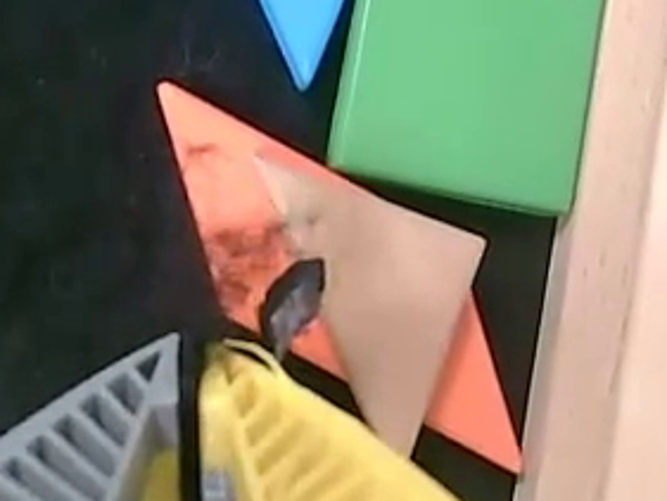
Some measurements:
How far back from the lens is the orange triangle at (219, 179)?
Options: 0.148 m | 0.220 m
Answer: 0.148 m
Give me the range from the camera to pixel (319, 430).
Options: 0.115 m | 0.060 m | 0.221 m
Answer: 0.115 m
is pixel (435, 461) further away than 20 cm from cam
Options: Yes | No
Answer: No
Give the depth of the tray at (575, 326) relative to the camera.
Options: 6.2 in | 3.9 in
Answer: 6.2 in
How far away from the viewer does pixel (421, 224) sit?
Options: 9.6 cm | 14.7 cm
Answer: 14.7 cm
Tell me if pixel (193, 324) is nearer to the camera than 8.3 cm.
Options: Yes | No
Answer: No
